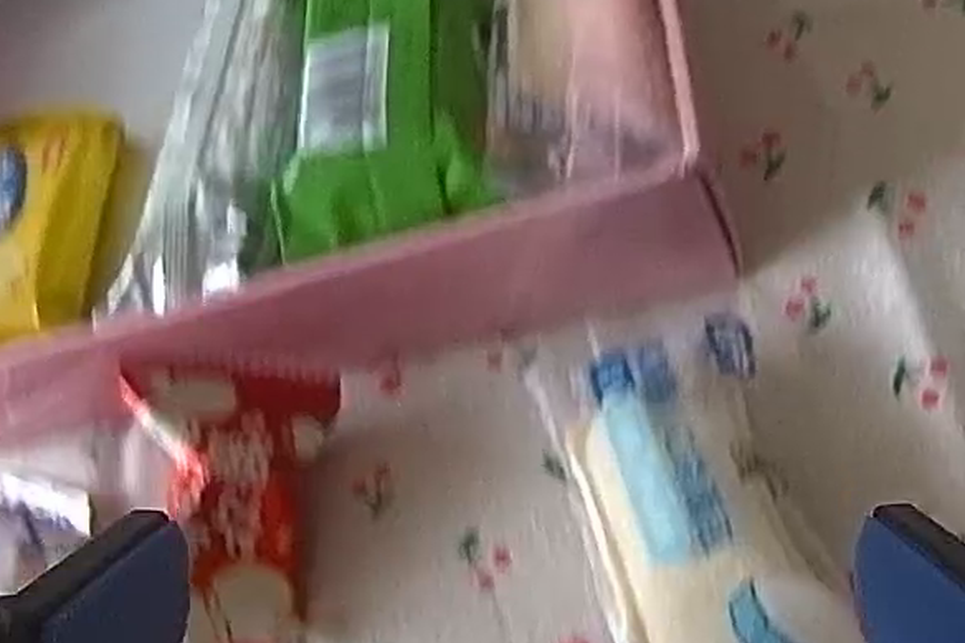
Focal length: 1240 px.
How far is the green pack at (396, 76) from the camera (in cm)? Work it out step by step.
True size ≈ 4.3 cm
Edge pixels: (300, 80), (487, 74)
Apparent size = √((487 − 300)² + (80 − 74)²) = 187 px
Distance from the camera = focal length × true size / apparent size = 1240 × 4.3 / 187 = 28.5 cm
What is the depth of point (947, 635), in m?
0.102
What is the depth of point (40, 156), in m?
0.336
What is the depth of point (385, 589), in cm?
26.1
